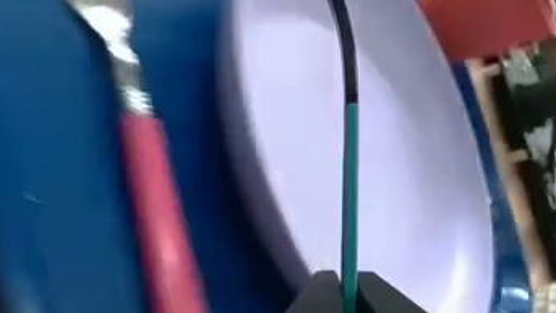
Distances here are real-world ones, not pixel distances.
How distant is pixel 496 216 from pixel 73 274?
0.395m

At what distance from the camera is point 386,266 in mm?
286

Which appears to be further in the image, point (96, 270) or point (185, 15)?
point (185, 15)

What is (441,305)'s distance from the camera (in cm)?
31.1

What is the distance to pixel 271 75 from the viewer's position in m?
0.261

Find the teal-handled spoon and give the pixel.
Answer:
[350, 203]

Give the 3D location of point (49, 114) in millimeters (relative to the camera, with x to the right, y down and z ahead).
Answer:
(-71, -13, 169)

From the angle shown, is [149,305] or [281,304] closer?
[149,305]

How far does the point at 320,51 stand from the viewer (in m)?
0.305

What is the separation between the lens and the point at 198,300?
17.3 centimetres

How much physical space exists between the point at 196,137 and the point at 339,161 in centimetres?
9.9

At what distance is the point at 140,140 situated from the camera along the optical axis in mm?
183

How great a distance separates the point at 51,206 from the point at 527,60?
2.099 feet

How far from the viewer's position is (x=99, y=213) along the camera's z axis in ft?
0.562

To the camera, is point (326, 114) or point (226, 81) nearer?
point (226, 81)

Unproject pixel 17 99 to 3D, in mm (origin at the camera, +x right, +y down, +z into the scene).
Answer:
(-77, -16, 163)

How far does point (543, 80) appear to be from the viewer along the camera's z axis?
613 millimetres
